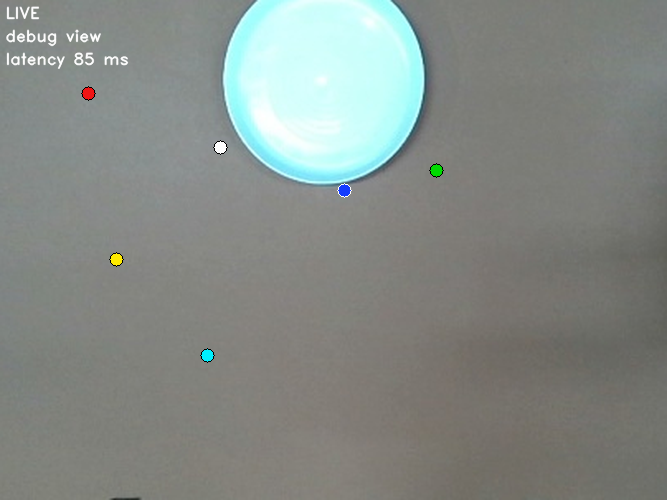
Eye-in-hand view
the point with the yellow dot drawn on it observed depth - 0.665 meters.
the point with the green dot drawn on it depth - 0.613 meters.
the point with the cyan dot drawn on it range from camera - 0.665 meters.
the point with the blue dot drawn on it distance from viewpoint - 0.627 meters.
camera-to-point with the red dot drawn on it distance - 0.648 meters.
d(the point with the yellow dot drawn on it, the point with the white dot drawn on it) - 0.158 meters.
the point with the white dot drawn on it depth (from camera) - 0.637 meters.
